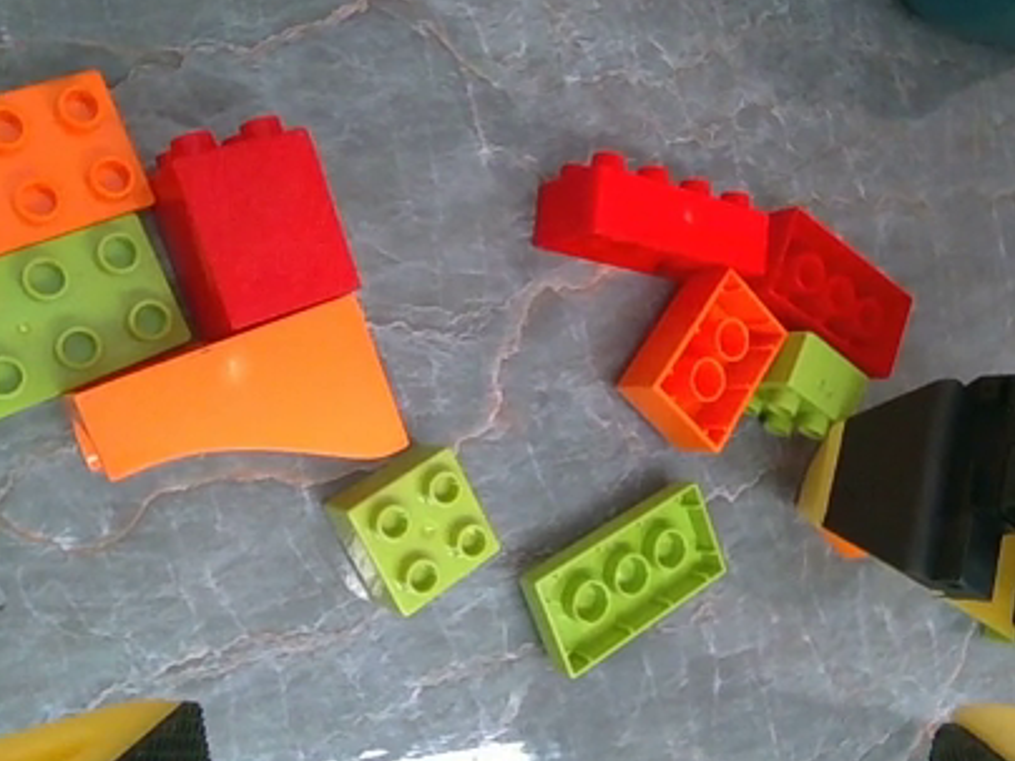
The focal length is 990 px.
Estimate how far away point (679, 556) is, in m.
0.303
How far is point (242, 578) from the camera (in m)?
0.243
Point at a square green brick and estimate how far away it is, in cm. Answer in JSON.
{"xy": [413, 526], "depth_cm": 24.5}
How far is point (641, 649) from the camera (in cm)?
30.9
